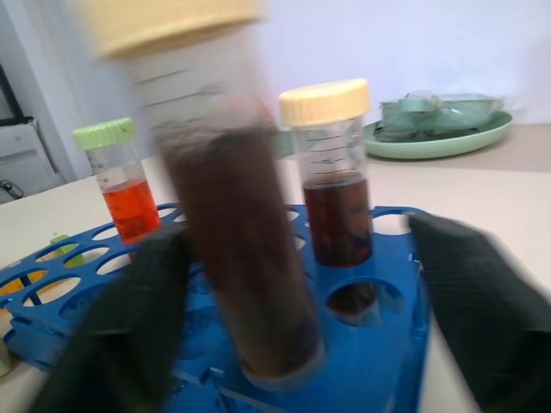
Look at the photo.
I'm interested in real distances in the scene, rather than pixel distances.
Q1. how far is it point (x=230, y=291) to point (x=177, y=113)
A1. 4.2 centimeters

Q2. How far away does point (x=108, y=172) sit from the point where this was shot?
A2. 20.4 centimeters

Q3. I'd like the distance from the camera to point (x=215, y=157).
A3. 6.5 centimeters

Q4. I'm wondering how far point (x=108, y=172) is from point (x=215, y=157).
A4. 16.5 centimeters

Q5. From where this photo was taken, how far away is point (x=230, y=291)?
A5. 8.0 centimeters

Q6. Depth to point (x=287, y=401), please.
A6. 9.1 centimeters

